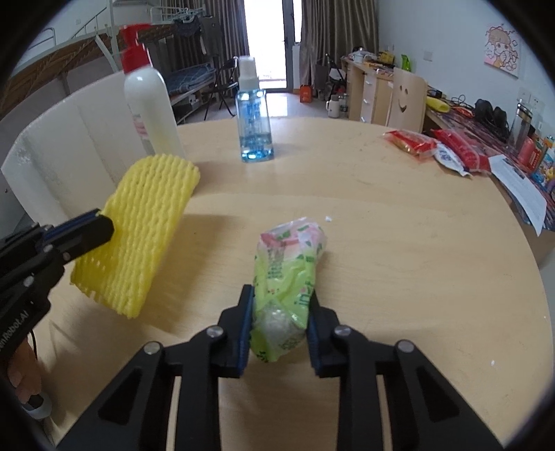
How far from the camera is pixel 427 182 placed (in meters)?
0.214

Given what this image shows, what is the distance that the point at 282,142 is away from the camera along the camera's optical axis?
10.71 inches

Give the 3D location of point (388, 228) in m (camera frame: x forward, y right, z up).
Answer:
(0.172, 0.099, 0.008)

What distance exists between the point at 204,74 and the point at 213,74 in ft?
0.828

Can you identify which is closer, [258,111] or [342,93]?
[258,111]

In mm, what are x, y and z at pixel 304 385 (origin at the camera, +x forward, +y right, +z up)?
(103, 16, -87)

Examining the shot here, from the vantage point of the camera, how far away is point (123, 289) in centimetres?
10.0

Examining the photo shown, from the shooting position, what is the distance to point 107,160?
17.7 cm

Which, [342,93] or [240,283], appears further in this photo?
[342,93]

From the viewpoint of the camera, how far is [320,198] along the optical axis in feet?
0.650

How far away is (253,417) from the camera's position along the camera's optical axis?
9.0 centimetres

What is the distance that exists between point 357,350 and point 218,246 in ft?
0.440

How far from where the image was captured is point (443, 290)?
5.12 inches

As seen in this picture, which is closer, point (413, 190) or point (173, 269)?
point (173, 269)

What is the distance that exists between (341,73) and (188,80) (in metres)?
1.999

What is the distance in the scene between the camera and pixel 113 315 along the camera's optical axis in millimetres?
129

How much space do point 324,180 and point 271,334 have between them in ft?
0.567

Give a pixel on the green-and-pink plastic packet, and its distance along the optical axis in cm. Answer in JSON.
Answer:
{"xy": [287, 274], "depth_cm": 9.9}
